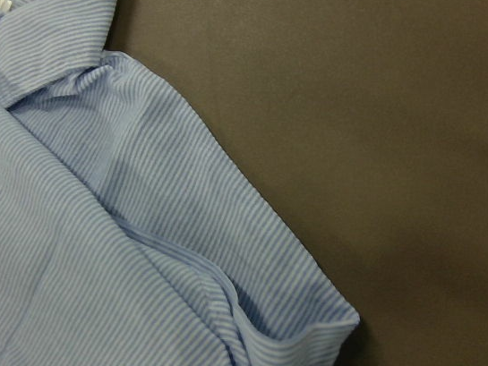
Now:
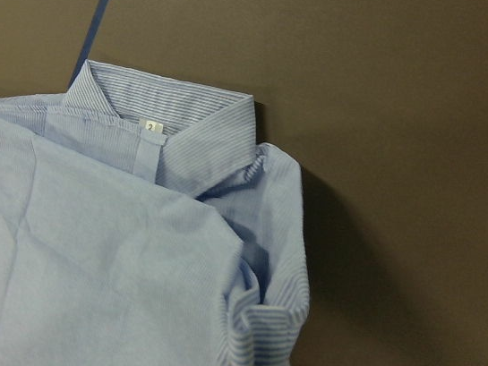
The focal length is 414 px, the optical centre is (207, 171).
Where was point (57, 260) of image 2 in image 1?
out of view
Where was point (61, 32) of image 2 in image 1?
out of view
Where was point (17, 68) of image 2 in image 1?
out of view
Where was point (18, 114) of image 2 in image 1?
out of view
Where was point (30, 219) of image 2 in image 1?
out of view
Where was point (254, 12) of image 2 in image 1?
out of view
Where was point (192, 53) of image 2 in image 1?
out of view
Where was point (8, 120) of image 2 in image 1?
out of view
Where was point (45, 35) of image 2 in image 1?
out of view
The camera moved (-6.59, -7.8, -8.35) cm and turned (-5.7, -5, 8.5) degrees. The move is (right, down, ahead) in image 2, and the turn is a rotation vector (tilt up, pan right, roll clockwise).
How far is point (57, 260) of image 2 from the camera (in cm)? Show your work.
In image 1: out of view, so can't triangulate
Depth by eye ~ 34.9 cm
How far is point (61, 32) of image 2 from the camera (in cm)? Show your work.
In image 1: out of view, so can't triangulate
Depth by eye ~ 37.7 cm
